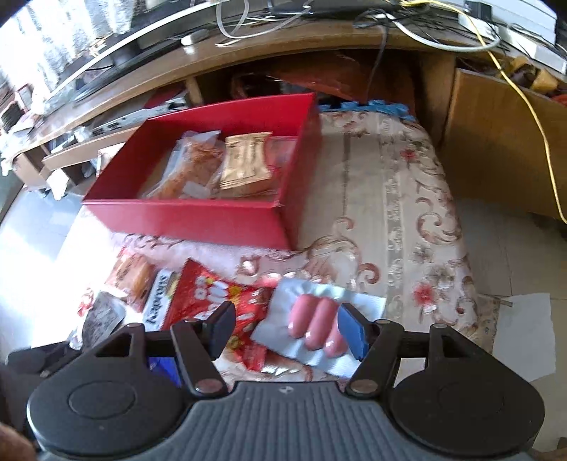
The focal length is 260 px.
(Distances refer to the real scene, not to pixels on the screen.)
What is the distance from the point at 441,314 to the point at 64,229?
4.863 ft

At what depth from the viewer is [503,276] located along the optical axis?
1.374 ft

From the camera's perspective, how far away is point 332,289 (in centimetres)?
21.9

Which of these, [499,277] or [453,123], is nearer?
[453,123]

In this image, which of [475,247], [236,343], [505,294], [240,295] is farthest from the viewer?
[475,247]

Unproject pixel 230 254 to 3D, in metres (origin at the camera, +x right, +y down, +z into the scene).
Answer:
(-0.057, 0.008, 0.265)

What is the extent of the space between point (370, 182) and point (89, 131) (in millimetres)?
642

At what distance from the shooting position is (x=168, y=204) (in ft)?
0.735

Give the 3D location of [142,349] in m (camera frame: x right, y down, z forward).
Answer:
(-0.044, 0.031, 0.067)

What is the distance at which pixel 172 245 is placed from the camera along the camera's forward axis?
28.7 centimetres

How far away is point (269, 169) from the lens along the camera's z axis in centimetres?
25.8

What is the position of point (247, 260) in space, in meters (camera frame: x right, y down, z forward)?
(-0.037, 0.014, 0.258)

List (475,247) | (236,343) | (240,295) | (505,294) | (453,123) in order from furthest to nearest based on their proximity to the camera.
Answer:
(475,247), (505,294), (453,123), (240,295), (236,343)

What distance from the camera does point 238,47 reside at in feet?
0.951

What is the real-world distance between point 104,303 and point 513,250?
2.475ft

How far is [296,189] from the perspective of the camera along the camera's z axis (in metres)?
0.234

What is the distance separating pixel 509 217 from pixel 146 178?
780 mm

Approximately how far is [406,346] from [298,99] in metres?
0.305

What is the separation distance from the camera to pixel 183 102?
394 mm

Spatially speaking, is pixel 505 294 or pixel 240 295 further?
pixel 505 294

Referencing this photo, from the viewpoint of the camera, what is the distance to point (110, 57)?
23.15 inches

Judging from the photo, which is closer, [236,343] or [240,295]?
[236,343]

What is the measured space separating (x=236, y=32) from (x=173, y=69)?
0.579 feet
